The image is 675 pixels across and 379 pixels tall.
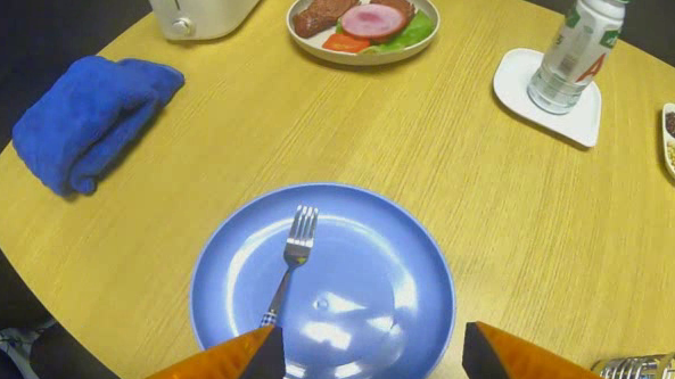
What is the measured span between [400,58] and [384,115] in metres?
0.096

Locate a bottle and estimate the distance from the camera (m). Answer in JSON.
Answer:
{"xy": [579, 44], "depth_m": 0.278}

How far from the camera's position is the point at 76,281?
0.297m

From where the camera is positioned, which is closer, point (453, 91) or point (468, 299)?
point (468, 299)

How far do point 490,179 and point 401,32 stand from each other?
0.824 feet

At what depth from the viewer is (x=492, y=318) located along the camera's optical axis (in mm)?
264

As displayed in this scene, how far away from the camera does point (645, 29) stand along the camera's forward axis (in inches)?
16.13

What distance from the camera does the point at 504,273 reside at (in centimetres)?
28.4

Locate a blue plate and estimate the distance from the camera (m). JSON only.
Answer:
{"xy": [372, 298], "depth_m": 0.275}

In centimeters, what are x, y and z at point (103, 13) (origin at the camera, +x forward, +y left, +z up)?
(50.1, 43.7, 35.7)

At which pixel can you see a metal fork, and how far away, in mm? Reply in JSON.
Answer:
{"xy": [290, 262], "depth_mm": 293}

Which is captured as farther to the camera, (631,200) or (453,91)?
(453,91)

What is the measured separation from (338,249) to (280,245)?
0.048 meters

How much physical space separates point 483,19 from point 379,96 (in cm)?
26.7

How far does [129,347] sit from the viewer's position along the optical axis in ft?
0.856

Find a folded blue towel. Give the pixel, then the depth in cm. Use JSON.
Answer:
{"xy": [91, 118], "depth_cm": 31.1}

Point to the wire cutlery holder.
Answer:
[668,369]

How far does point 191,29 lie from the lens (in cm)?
44.5

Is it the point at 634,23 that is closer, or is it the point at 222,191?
the point at 222,191

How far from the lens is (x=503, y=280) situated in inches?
11.04

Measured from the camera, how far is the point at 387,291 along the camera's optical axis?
0.277 m

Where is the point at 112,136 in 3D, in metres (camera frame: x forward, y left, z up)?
(0.344, 0.243, 0.064)
